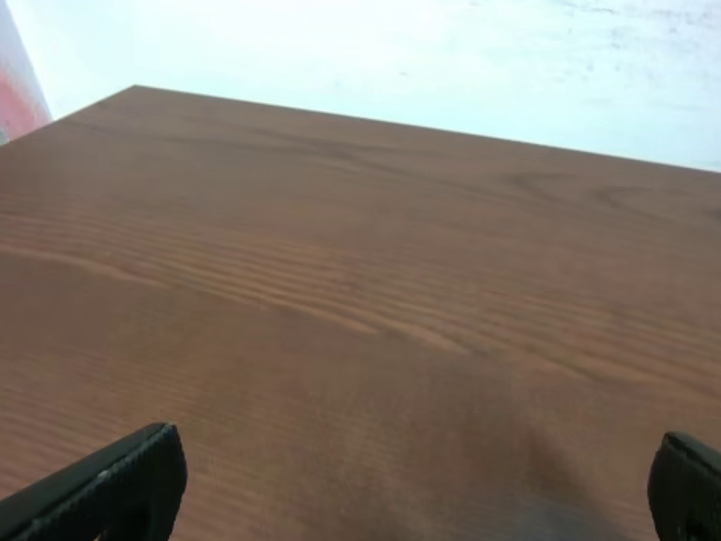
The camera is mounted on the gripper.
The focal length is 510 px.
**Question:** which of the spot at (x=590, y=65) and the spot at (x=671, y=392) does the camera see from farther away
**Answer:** spot at (x=590, y=65)

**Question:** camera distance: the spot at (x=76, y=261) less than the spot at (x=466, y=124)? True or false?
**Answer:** True.

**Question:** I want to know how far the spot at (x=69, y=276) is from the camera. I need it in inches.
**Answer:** 15.4

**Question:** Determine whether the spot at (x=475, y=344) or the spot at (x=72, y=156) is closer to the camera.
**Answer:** spot at (x=475, y=344)

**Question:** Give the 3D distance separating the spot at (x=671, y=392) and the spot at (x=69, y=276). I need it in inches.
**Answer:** 16.4

